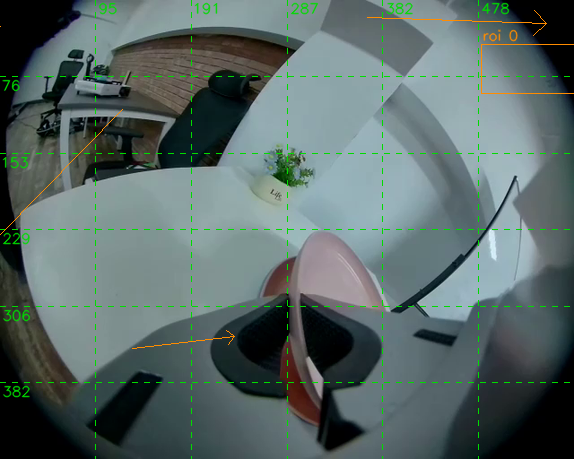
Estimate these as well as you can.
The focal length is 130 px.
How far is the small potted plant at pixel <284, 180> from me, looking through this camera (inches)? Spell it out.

fifteen inches

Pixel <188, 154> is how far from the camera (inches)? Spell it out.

nineteen inches

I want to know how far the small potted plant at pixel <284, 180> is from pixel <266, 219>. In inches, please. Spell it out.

five inches

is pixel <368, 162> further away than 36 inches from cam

nope

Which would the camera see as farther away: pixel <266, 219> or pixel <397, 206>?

pixel <397, 206>

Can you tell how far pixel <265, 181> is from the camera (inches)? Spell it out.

fifteen inches

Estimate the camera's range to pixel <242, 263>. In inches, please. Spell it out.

eight inches

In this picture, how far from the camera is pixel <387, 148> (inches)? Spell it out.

twenty-one inches

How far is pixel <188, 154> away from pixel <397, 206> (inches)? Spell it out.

forty-two inches

